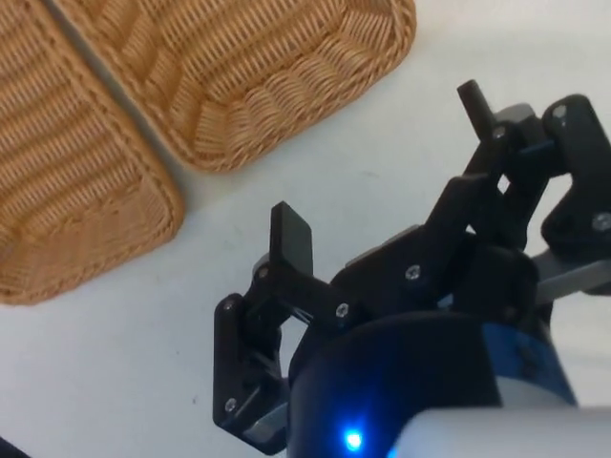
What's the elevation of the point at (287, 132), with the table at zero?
The point at (287, 132) is 0.060 m above the table.
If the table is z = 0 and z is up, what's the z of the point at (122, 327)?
Measured up from the table, the point at (122, 327) is at 0.000 m.
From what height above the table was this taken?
The lens's height over the table is 0.446 m.
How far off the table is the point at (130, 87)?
Measured up from the table, the point at (130, 87) is at 0.064 m.
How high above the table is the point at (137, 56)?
Measured up from the table, the point at (137, 56) is at 0.044 m.
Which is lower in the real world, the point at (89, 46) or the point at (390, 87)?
Of the point at (89, 46) and the point at (390, 87), the point at (390, 87) is lower.
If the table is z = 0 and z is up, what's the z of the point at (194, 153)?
Measured up from the table, the point at (194, 153) is at 0.063 m.
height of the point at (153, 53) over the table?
The point at (153, 53) is 0.030 m above the table.
